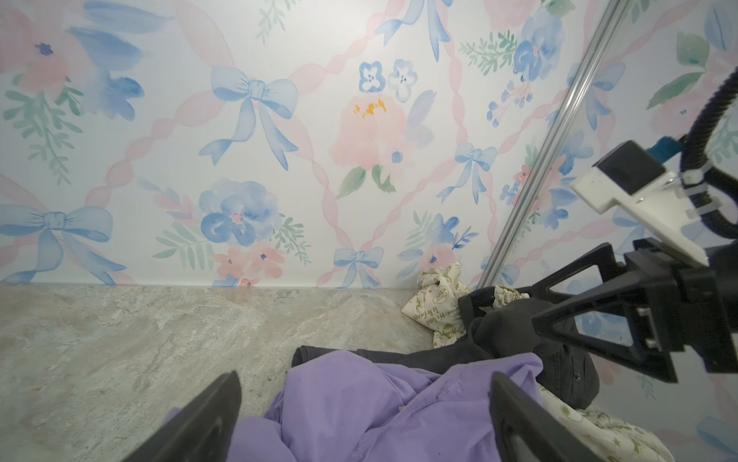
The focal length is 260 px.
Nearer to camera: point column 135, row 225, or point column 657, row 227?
Point column 657, row 227
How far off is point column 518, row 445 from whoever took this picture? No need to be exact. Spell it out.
Eight centimetres
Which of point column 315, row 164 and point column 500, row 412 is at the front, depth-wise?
Point column 500, row 412
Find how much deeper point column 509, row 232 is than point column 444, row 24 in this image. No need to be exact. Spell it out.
Thirty-one centimetres
